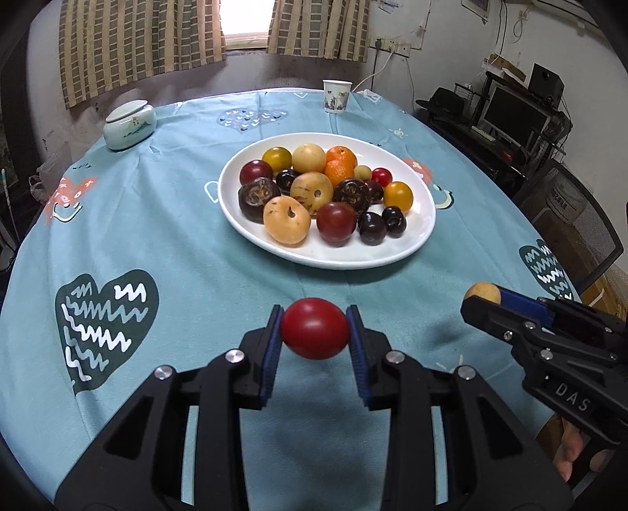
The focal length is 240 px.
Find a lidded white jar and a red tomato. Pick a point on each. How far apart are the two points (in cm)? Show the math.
Lidded white jar: pixel (130, 125), depth ≈ 34.3 cm
Red tomato: pixel (315, 328), depth ≈ 9.9 cm
Gap in the image plane ≈ 48.3 cm
Depth gap = 34.3 - 9.9 = 24.4 cm
Total distance = √(gap in the image plane² + depth gap²) = √(48.3² + 24.4²) = 54.1 cm
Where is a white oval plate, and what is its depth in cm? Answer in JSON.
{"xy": [422, 220], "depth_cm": 25.6}
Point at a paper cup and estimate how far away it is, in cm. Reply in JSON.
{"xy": [336, 96], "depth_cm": 49.6}
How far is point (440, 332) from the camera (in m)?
0.19
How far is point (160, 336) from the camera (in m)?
0.16
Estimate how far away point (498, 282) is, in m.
0.23
